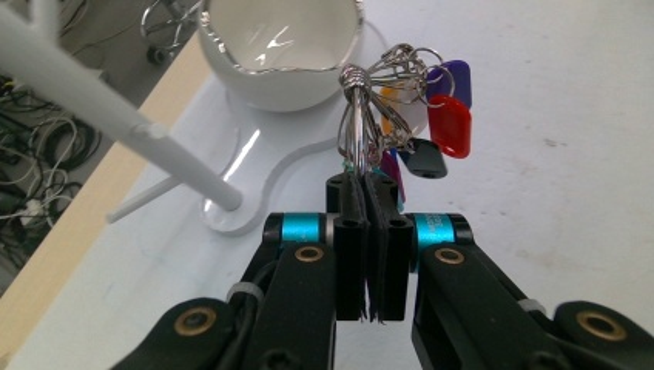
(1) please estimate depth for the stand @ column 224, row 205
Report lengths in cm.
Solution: About 27.7 cm from the camera.
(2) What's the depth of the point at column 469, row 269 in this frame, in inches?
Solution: Estimated at 2.6 in.
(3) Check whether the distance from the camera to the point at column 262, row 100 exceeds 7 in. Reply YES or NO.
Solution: YES
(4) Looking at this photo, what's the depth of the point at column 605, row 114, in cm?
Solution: Its depth is about 26.9 cm.
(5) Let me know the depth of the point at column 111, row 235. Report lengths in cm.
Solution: The camera is 31.4 cm from the point at column 111, row 235.
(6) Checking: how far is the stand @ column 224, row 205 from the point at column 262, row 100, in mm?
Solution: roughly 92 mm
